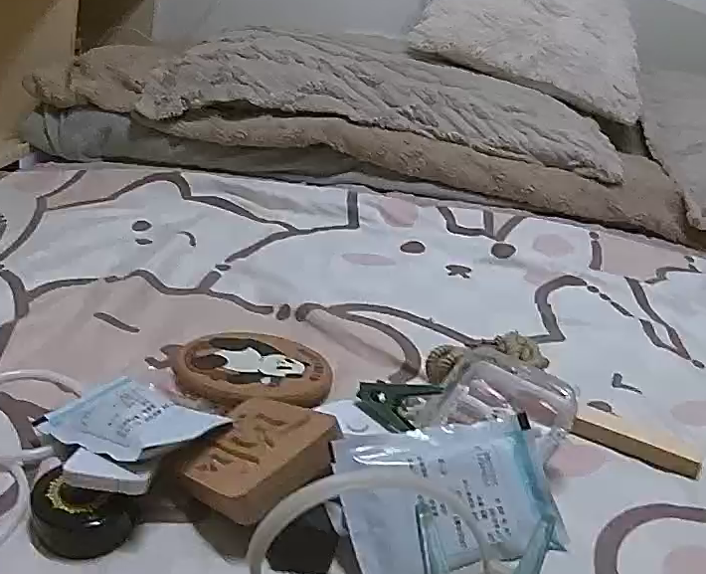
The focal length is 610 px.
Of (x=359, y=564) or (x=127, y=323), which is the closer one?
(x=359, y=564)

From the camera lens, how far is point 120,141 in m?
0.775

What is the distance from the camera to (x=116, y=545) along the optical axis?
0.232m

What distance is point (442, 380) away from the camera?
34.6cm

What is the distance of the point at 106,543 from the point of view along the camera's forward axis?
22.8 cm

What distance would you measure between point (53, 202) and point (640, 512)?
62.0 centimetres

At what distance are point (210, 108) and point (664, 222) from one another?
2.078ft

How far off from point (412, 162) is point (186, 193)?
0.948ft

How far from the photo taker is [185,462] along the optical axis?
26.9 centimetres

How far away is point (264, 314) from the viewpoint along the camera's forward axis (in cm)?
44.2

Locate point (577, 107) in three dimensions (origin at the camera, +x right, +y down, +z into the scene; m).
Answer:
(0.338, -0.305, 0.916)

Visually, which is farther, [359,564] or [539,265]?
[539,265]

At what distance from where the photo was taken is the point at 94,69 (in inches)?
31.93

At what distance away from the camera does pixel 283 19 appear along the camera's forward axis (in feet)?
3.760

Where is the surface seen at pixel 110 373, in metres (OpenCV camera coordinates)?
(-0.146, 0.043, 0.347)

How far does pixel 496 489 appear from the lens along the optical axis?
25.2 cm

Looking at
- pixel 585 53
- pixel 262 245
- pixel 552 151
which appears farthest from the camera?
pixel 585 53

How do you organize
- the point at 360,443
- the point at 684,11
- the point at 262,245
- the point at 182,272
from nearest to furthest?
1. the point at 360,443
2. the point at 182,272
3. the point at 262,245
4. the point at 684,11

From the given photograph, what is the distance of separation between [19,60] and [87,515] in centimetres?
88.8

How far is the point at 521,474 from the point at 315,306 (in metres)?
0.225

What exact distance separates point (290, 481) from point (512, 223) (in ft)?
1.573

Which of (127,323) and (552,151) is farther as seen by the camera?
(552,151)

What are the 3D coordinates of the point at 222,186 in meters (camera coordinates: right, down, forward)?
(-0.144, -0.115, 0.661)
